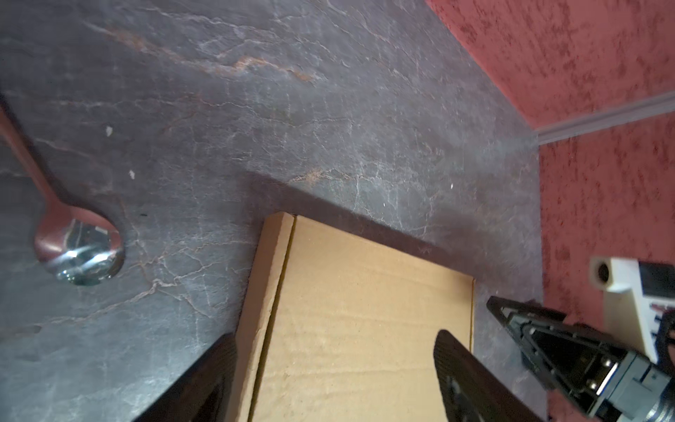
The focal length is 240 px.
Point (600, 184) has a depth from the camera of 62.4 cm.
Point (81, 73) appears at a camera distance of 15.3 cm.
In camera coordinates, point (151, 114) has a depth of 17.3 cm.
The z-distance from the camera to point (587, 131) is 66.3 cm.
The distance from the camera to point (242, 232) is 20.3 cm.
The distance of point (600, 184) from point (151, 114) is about 94.9 cm.
